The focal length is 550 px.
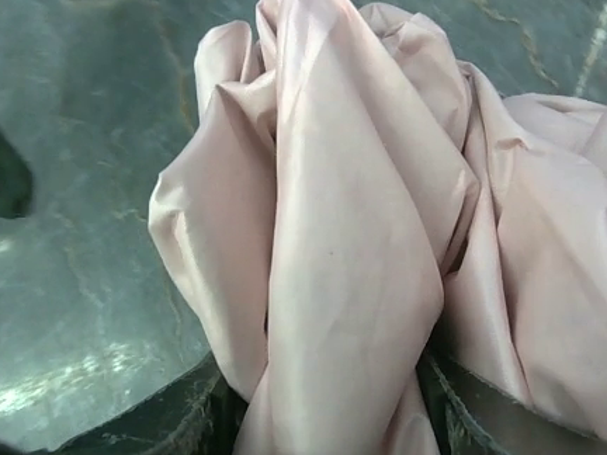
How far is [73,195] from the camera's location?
22.1 cm

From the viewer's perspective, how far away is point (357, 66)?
0.11 meters

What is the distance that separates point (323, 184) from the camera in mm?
97

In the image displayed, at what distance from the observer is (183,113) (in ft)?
0.68

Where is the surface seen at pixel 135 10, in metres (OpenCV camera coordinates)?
(-0.065, -0.085, 0.226)

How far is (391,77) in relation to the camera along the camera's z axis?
11.1 centimetres

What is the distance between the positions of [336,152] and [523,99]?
0.08 m

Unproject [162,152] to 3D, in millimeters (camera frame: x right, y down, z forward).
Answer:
(-51, -27, 206)

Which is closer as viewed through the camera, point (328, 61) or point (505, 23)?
point (328, 61)

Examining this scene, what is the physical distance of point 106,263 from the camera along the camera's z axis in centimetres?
20.8

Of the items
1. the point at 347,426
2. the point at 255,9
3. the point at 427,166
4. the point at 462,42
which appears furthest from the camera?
the point at 255,9

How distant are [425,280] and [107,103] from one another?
0.17m

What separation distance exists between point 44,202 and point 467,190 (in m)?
0.18

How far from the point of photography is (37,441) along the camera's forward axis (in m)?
0.07

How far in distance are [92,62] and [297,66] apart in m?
0.16

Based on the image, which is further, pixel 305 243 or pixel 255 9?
pixel 255 9

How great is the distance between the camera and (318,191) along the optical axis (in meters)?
0.10

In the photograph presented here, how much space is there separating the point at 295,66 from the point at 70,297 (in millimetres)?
149

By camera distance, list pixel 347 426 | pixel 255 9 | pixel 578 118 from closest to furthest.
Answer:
pixel 347 426 < pixel 578 118 < pixel 255 9

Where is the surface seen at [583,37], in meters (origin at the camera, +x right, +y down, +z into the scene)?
(0.078, -0.053, 0.152)

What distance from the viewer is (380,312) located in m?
0.09

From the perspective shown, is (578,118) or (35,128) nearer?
(578,118)

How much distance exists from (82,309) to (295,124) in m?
0.14
